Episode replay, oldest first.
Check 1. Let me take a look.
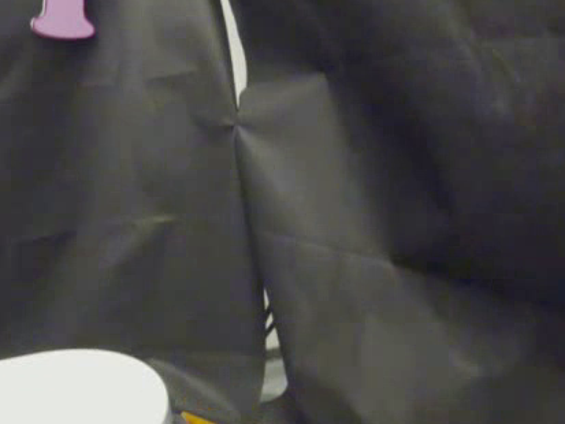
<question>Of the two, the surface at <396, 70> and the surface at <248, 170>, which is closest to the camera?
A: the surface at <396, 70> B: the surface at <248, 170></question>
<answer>A</answer>
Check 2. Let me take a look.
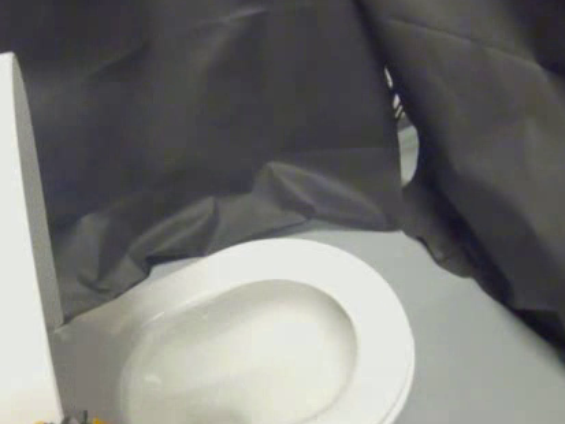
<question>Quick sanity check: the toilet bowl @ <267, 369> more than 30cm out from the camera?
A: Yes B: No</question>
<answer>A</answer>
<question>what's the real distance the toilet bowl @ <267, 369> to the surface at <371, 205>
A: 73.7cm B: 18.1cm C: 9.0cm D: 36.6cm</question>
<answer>A</answer>
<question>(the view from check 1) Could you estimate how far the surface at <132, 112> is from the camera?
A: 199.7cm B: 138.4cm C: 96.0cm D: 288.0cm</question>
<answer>C</answer>
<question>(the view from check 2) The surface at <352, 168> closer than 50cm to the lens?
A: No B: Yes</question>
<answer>A</answer>
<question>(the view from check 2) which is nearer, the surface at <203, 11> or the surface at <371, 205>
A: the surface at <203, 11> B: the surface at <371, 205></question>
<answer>A</answer>
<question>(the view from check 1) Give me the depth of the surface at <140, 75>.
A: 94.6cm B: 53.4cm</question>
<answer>A</answer>
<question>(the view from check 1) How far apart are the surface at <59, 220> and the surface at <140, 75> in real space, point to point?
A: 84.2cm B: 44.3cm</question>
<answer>B</answer>
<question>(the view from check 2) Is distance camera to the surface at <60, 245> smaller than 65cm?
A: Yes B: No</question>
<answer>B</answer>
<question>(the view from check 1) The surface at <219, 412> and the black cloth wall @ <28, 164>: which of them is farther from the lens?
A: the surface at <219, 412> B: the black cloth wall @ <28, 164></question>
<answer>A</answer>
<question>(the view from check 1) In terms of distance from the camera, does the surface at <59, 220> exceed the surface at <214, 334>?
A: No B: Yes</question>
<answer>A</answer>
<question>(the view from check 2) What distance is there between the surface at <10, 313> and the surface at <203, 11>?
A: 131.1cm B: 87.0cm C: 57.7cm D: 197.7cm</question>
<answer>B</answer>
